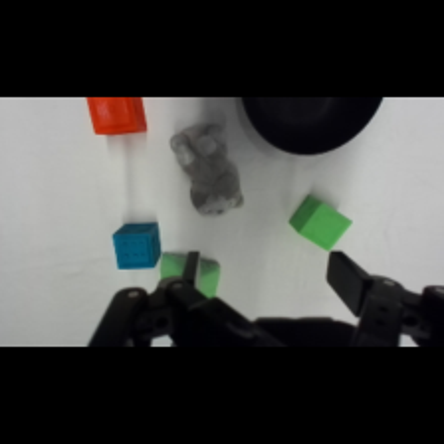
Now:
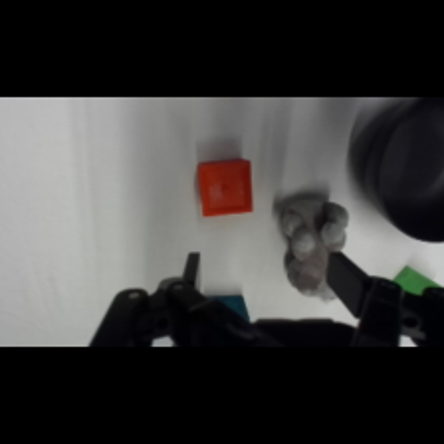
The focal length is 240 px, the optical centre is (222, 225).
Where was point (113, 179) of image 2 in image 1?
[32, 112]
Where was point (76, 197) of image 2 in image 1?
[2, 129]
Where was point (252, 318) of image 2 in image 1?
[170, 245]
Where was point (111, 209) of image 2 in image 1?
[33, 139]
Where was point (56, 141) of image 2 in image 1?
out of view
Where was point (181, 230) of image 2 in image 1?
[95, 160]
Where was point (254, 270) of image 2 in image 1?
[166, 198]
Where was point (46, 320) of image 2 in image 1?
out of view
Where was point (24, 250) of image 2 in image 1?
out of view
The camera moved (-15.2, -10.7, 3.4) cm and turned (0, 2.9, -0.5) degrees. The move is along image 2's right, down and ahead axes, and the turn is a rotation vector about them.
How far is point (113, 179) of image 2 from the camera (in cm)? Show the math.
Same point in image 1: (32, 112)
Lens distortion: small
With the camera's turn undone = (32, 112) rotated by (0, -2.9, 0.5) degrees = (12, 105)
Disparity in x = 12 - 113 = -101 px
Pixels from centre = 12 - 222 = -210 px
Depth = (focal length · move right - pixels from centre · move ahead) / disparity = (240 · (-15.2) - (-210) · 3.4) / (-101) = (-3648 - (-714)) / (-101) = -2934 / (-101) = 29.0 cm
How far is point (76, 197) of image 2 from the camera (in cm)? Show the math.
Same point in image 1: (2, 129)
Lens distortion: small
With the camera's turn undone = (2, 129) rotated by (0, -2.9, 0.5) degrees = (-21, 122)
Disparity in x = -21 - 76 = -97 px
Pixels from centre = -21 - 222 = -243 px
Depth = (focal length · move right - pixels from centre · move ahead) / disparity = (240 · (-15.2) - (-243) · 3.4) / (-97) = (-3648 - (-826.2)) / (-97) = -2821.8 / (-97) = 29.1 cm
